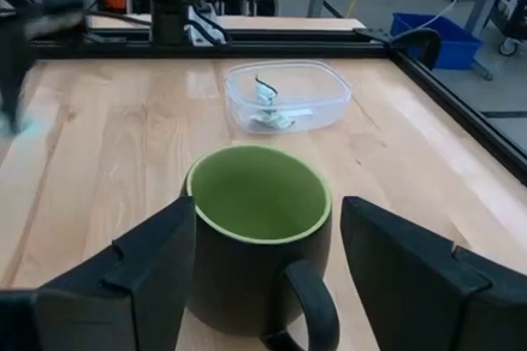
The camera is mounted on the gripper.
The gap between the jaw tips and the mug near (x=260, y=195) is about 159 millimetres.
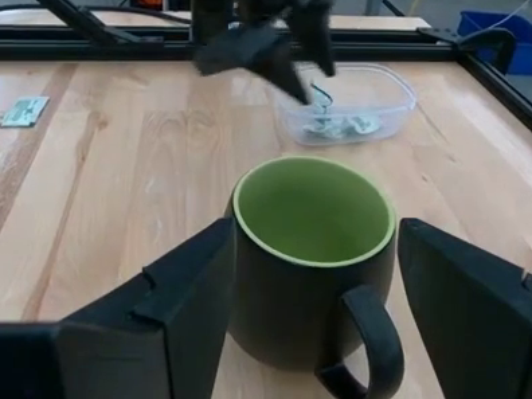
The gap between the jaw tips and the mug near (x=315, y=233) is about 164 millimetres.
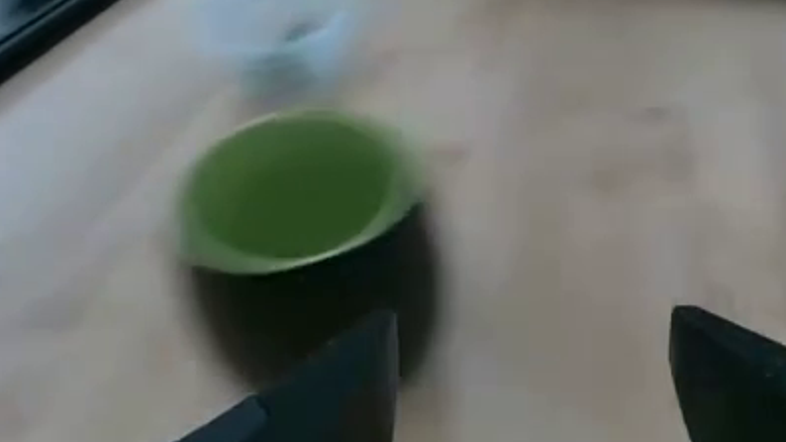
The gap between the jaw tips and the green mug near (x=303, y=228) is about 180 millimetres.
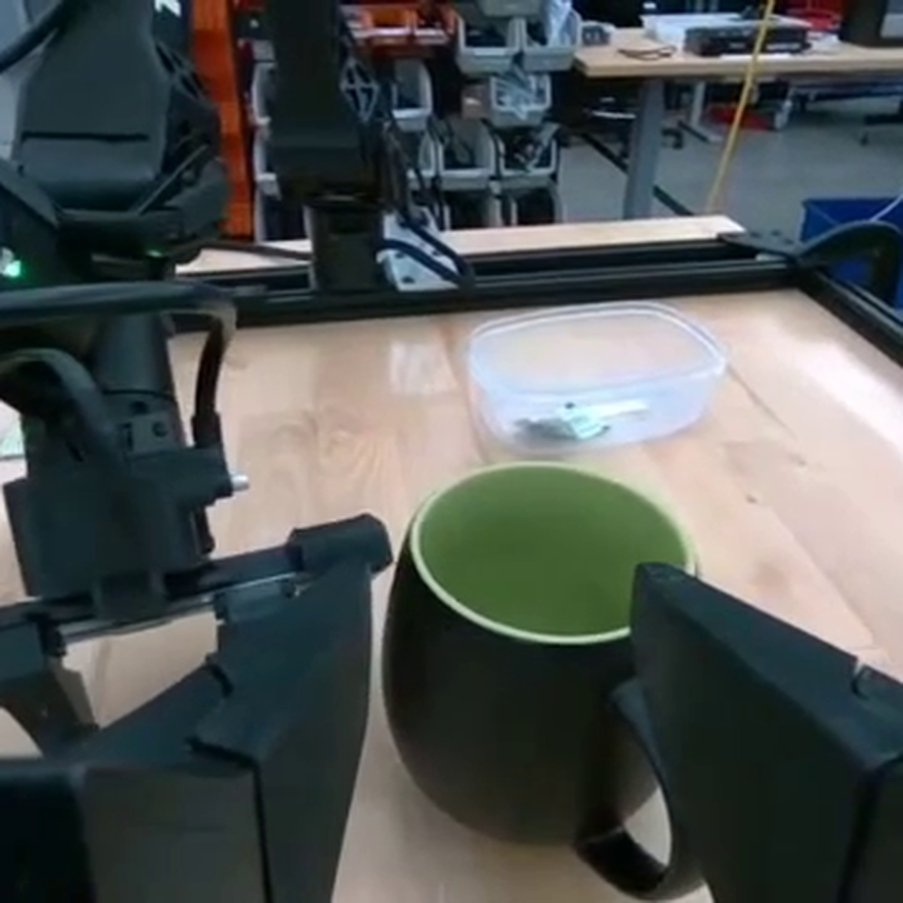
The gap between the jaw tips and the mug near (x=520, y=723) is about 126 millimetres.
